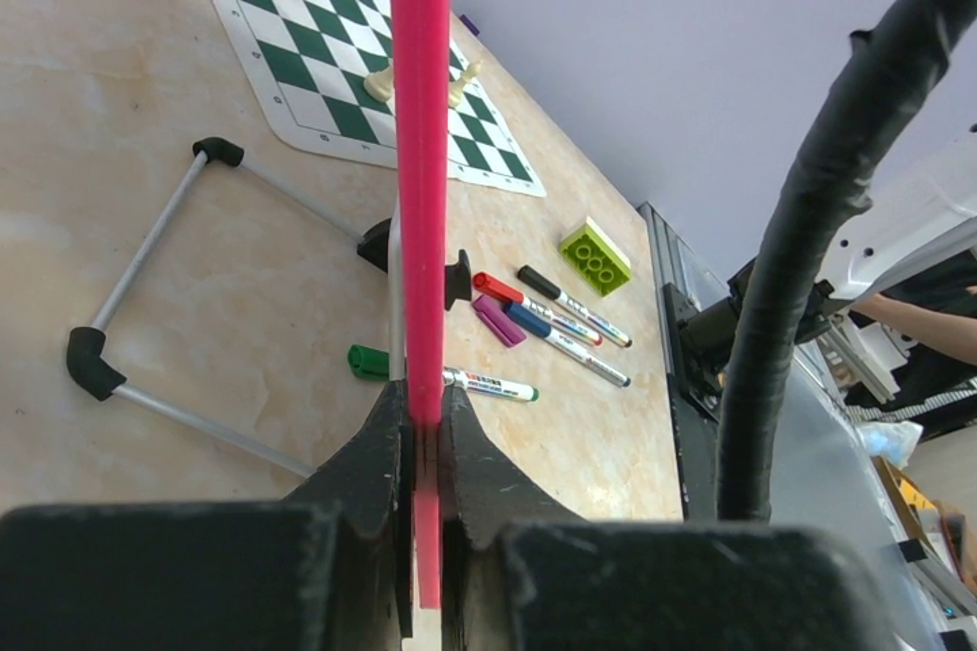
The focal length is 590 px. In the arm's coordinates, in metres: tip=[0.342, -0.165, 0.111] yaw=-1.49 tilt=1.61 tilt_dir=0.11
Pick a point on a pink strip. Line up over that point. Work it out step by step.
Pink strip: pixel (417, 101)
Going straight down, the gripper lands at: (253, 533)
Offset right in the image ~ -0.055 m, after correcting for the viewing angle (in raw pixels, the point is right of the landing spot)
Offset up in the image ~ -0.019 m, after correcting for the viewing angle (in raw pixels, the point is above the landing spot)
Image right, in the arm's axes = (cos(yaw), sin(yaw)) = (cos(-1.49), sin(-1.49)) = (0.081, -0.997)
Image up, in the arm's axes = (-sin(yaw), cos(yaw)) = (0.997, 0.081)
Move = offset right * image right + offset up * image up = -0.055 * (0.081, -0.997) + (-0.019) * (0.997, 0.081) = (-0.023, 0.053) m
Target = tip + move = (0.342, -0.165) + (-0.023, 0.053) = (0.319, -0.112) m
Length of the move = sqrt((-0.023)**2 + 0.053**2) = 0.058 m
Lined up to begin with (within 0.02 m)? 0.058 >= 0.02, so no
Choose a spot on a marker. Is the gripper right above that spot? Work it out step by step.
Marker: pixel (532, 278)
Going straight down, the gripper lands at: (253, 533)
Offset right in the image ~ 0.180 m
Offset up in the image ~ 0.249 m
Image right, in the arm's axes = (cos(yaw), sin(yaw)) = (cos(-1.49), sin(-1.49)) = (0.081, -0.997)
Image up, in the arm's axes = (-sin(yaw), cos(yaw)) = (0.997, 0.081)
Move = offset right * image right + offset up * image up = 0.180 * (0.081, -0.997) + 0.249 * (0.997, 0.081) = (0.263, -0.159) m
Target = tip + move = (0.342, -0.165) + (0.263, -0.159) = (0.605, -0.324) m
Length of the move = sqrt(0.263**2 + (-0.159)**2) = 0.307 m
Lined up (within 0.02 m)? 0.307 >= 0.02, so no
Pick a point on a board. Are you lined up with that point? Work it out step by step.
Board: pixel (308, 44)
Going straight down, the gripper lands at: (253, 533)
Offset right in the image ~ -0.037 m, after correcting for the viewing angle (in raw pixels, the point is right of the landing spot)
Offset up in the image ~ 0.355 m
Image right, in the arm's axes = (cos(yaw), sin(yaw)) = (cos(-1.49), sin(-1.49)) = (0.081, -0.997)
Image up, in the arm's axes = (-sin(yaw), cos(yaw)) = (0.997, 0.081)
Move = offset right * image right + offset up * image up = -0.037 * (0.081, -0.997) + 0.355 * (0.997, 0.081) = (0.351, 0.066) m
Target = tip + move = (0.342, -0.165) + (0.351, 0.066) = (0.693, -0.099) m
Length of the move = sqrt(0.351**2 + 0.066**2) = 0.357 m
Lined up (within 0.02 m)? 0.357 >= 0.02, so no
